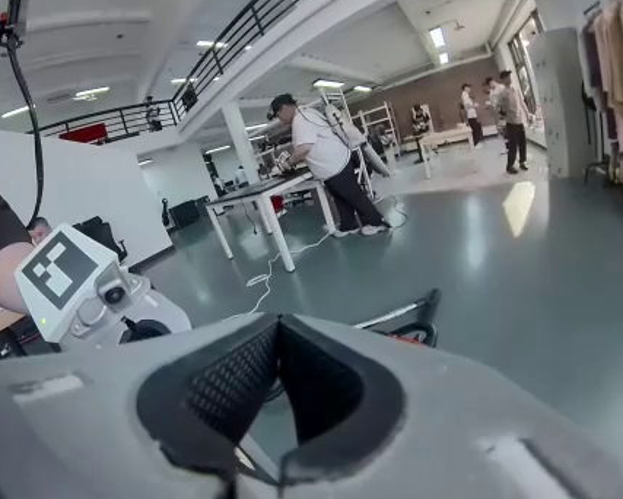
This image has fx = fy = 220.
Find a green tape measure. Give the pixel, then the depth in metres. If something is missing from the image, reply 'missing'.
missing
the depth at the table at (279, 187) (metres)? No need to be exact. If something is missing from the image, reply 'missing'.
1.6
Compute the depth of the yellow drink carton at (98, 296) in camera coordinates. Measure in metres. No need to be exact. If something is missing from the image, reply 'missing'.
missing
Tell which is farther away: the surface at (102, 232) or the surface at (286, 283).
surface at (102, 232)
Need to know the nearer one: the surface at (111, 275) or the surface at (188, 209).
surface at (111, 275)
